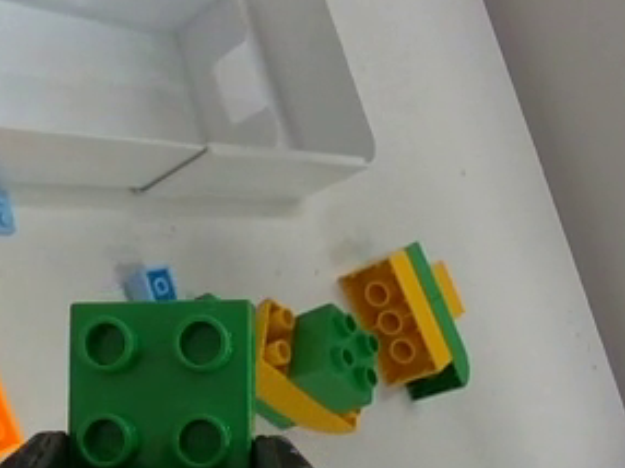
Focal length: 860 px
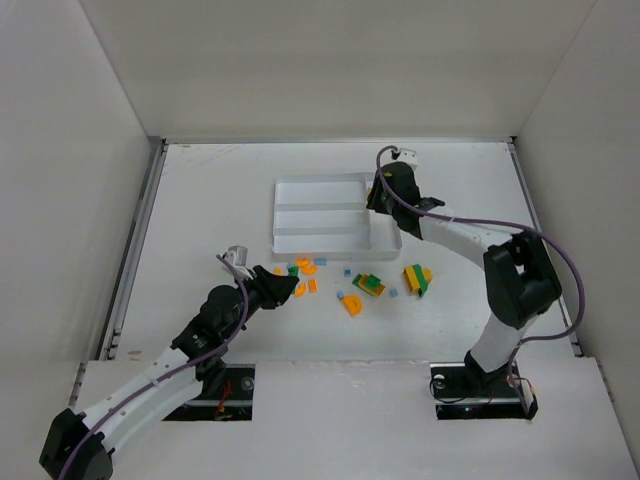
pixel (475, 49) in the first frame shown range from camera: 76.0 cm
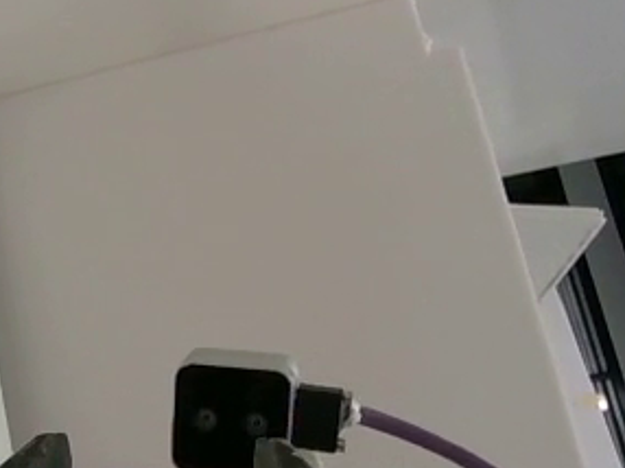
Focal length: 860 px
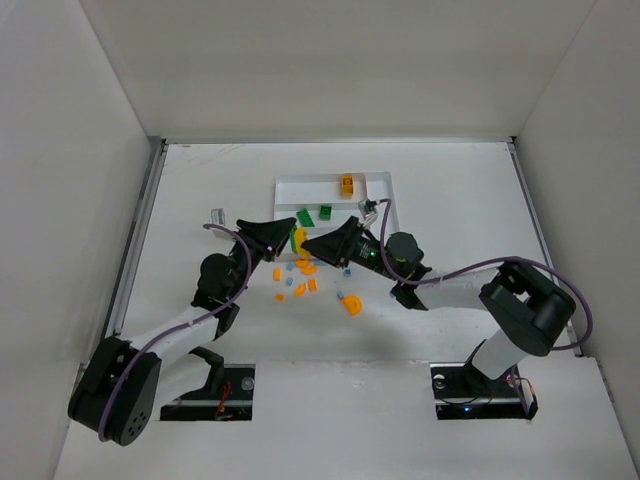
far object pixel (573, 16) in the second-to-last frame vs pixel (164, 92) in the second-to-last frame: pixel (573, 16) in the second-to-last frame
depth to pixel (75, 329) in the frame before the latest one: 85.2 cm
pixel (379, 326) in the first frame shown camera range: 44.6 cm
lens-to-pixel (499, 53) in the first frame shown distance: 81.3 cm
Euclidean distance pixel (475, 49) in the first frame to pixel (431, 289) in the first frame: 35.7 cm
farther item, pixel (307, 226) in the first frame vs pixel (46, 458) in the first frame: pixel (307, 226) in the first frame
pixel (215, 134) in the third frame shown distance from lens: 91.7 cm
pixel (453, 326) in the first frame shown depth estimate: 46.2 cm
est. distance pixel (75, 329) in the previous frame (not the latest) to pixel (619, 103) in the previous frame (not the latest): 93.5 cm
